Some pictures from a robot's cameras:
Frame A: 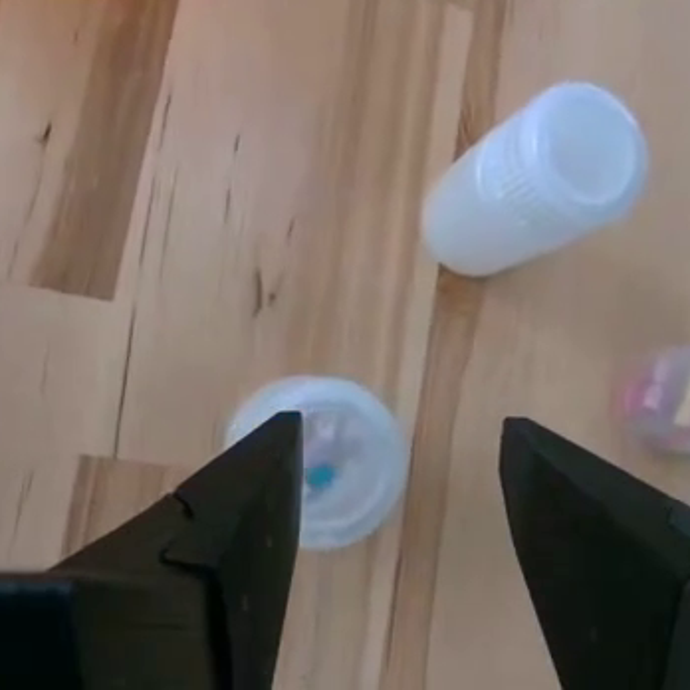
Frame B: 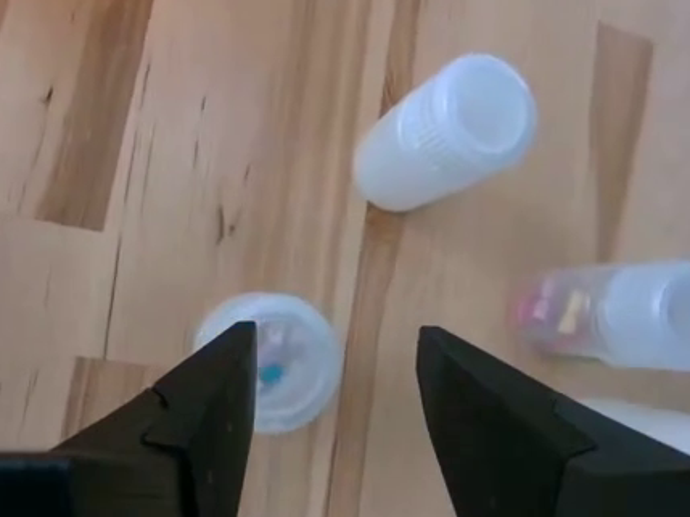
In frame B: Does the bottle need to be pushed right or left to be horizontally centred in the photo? left
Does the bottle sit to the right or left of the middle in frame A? right
